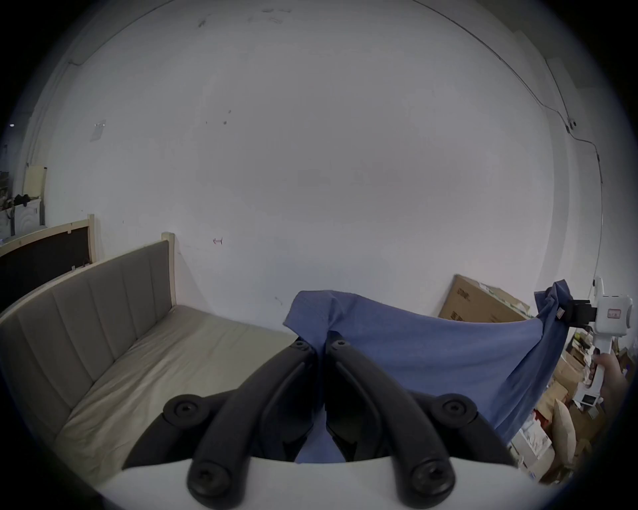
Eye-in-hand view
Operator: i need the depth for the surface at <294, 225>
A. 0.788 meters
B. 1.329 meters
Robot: A. 0.788 meters
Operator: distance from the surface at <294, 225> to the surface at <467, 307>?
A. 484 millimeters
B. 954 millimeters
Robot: B. 954 millimeters
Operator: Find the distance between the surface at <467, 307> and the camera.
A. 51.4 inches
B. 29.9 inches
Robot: B. 29.9 inches
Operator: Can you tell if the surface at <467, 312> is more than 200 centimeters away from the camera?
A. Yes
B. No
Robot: B. No
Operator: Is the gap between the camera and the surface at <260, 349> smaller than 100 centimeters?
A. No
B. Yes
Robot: B. Yes
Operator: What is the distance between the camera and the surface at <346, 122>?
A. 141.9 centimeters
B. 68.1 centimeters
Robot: B. 68.1 centimeters
